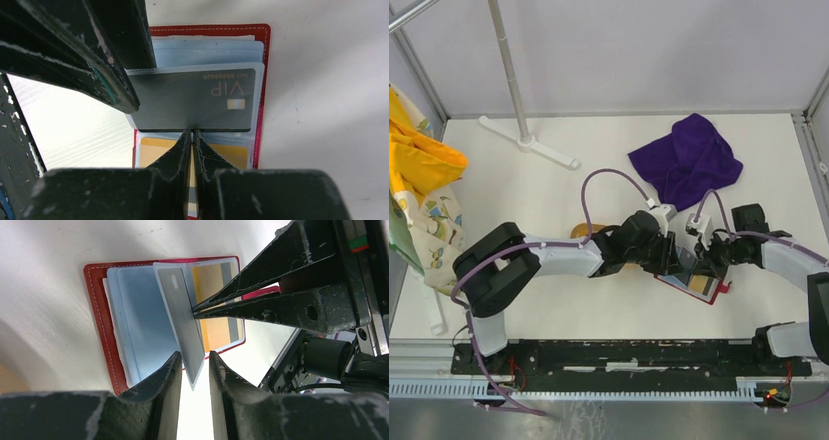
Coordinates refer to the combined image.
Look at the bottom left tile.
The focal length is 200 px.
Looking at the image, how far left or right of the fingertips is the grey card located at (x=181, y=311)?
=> Left by 0.010 meters.
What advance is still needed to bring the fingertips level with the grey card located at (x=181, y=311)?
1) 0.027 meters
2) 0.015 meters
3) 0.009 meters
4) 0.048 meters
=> 1
